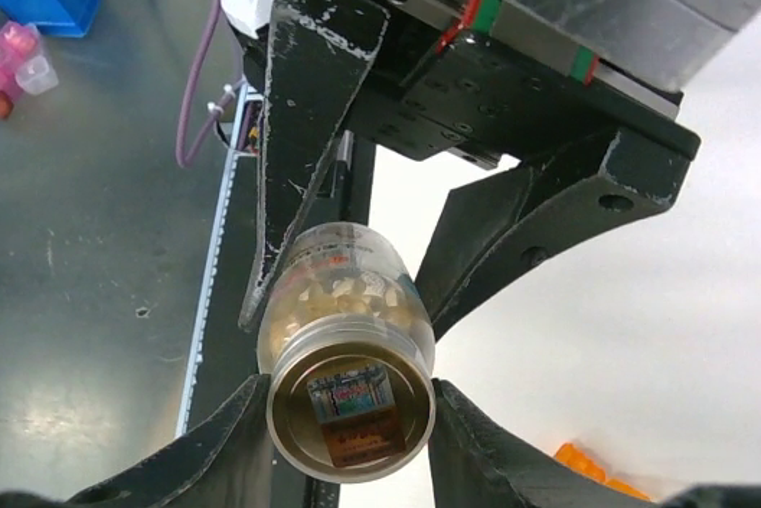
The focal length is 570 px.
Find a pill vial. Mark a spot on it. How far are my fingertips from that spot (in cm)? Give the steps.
Where the fingertips would meet: at (353, 390), depth ≈ 14.9 cm
Pill vial: at (346, 338), depth ≈ 12.7 cm
Ahead = object depth - fingertip depth = 12.7 - 14.9 = -2.2 cm
Right of the fingertips ≈ -0.1 cm
Down from the fingertips ≈ -1.4 cm
Distance = √(ahead² + right² + down²) = √((-2.2)² + (-0.1)² + (-1.4)²) = 2.6 cm
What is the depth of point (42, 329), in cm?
57.0
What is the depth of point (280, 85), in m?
0.123
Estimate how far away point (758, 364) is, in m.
0.450
